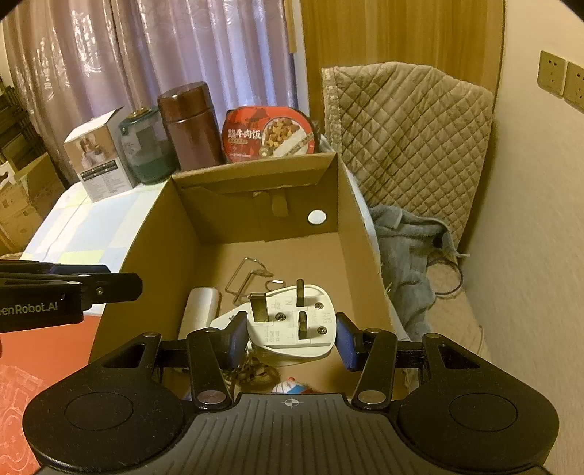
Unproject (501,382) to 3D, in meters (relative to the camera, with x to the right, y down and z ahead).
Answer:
(0.057, 0.035, 0.051)

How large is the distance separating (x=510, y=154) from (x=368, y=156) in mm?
402

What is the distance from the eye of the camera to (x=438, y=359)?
69 millimetres

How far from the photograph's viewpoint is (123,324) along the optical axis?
0.207 m

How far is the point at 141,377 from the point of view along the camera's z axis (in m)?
0.060

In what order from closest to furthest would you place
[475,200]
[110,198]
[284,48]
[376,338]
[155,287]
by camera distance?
[376,338], [155,287], [110,198], [475,200], [284,48]

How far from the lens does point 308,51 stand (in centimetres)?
46.0

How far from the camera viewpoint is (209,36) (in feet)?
3.260

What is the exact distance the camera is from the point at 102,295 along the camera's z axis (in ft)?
0.435

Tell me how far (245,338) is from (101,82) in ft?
5.761

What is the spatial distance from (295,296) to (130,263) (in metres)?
0.178

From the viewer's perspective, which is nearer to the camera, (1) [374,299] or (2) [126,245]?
(1) [374,299]

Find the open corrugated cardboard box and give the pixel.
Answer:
(350, 227)

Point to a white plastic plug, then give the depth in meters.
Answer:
(292, 322), 0.134 meters

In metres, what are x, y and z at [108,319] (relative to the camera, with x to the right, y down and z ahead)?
(-0.151, 0.055, 0.187)

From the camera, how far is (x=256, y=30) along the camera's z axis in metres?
1.013

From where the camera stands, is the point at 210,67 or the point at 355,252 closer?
the point at 355,252

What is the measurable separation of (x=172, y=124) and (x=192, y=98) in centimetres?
7.0

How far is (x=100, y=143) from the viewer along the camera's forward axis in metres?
0.468
